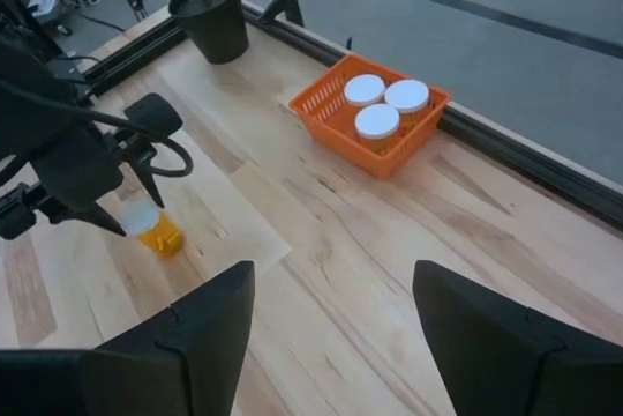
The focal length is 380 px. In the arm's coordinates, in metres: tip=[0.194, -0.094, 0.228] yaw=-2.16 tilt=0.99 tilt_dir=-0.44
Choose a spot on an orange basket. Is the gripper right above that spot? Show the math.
Orange basket: pixel (322, 108)
Where the gripper would land: (380, 401)
Error right in the picture: about -0.031 m
Error up in the picture: about 0.334 m
Picture right, in the arm's axes = (cos(yaw), sin(yaw)) = (cos(-2.16), sin(-2.16)) = (-0.556, -0.831)
Picture up, in the arm's axes = (-sin(yaw), cos(yaw)) = (0.831, -0.556)
Move = error right * picture right + error up * picture up = -0.031 * (-0.556, -0.831) + 0.334 * (0.831, -0.556) = (0.295, -0.160) m
New position = tip + move = (0.194, -0.094) + (0.295, -0.160) = (0.489, -0.254) m
Distance to move = sqrt(0.295^2 + (-0.160)^2) = 0.336 m
Lined up (within 0.02 m)? 0.336 >= 0.02, so no
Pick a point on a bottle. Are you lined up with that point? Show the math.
Bottle: pixel (378, 119)
Where the gripper would land: (380, 401)
Error right in the picture: about 0.032 m
Error up in the picture: about 0.250 m
Picture right, in the arm's axes = (cos(yaw), sin(yaw)) = (cos(-2.16), sin(-2.16)) = (-0.556, -0.831)
Picture up, in the arm's axes = (-sin(yaw), cos(yaw)) = (0.831, -0.556)
Move = error right * picture right + error up * picture up = 0.032 * (-0.556, -0.831) + 0.250 * (0.831, -0.556) = (0.190, -0.166) m
New position = tip + move = (0.194, -0.094) + (0.190, -0.166) = (0.384, -0.260) m
Distance to move = sqrt(0.190^2 + (-0.166)^2) = 0.252 m
Lined up (within 0.02 m)? 0.252 >= 0.02, so no
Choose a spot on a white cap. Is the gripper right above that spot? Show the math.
White cap: pixel (406, 94)
Where the gripper would land: (380, 401)
Error right in the picture: about 0.066 m
Error up in the picture: about 0.280 m
Picture right, in the arm's axes = (cos(yaw), sin(yaw)) = (cos(-2.16), sin(-2.16)) = (-0.556, -0.831)
Picture up, in the arm's axes = (-sin(yaw), cos(yaw)) = (0.831, -0.556)
Move = error right * picture right + error up * picture up = 0.066 * (-0.556, -0.831) + 0.280 * (0.831, -0.556) = (0.196, -0.211) m
New position = tip + move = (0.194, -0.094) + (0.196, -0.211) = (0.390, -0.305) m
Distance to move = sqrt(0.196^2 + (-0.211)^2) = 0.288 m
Lined up (within 0.02 m)? 0.288 >= 0.02, so no
